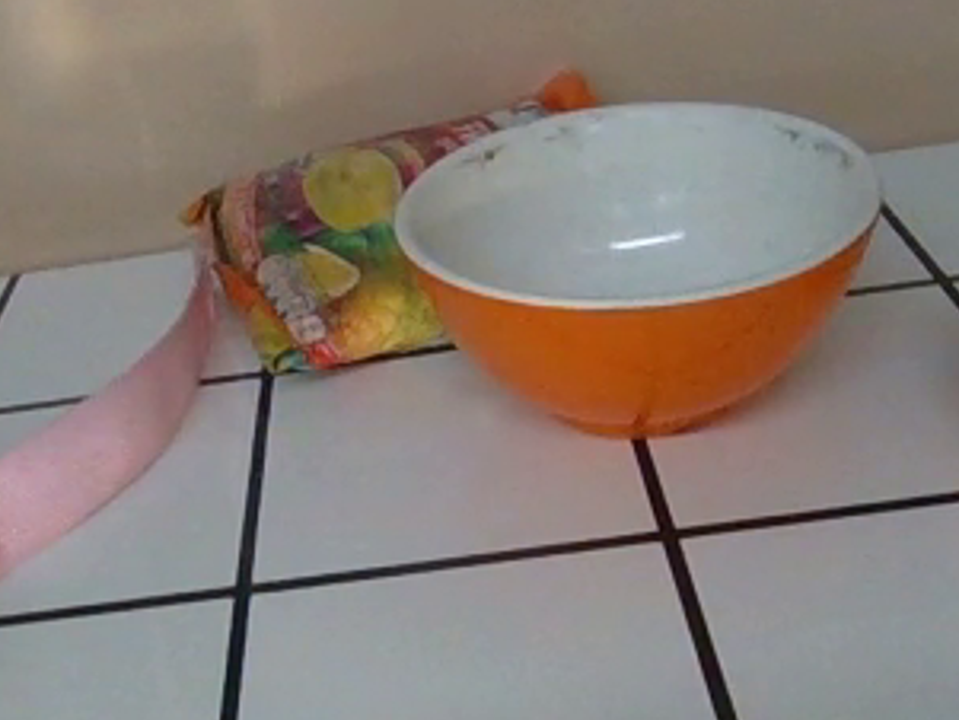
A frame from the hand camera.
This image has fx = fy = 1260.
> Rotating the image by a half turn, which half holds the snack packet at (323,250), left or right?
Right
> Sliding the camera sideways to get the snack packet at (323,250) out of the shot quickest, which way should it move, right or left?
Right
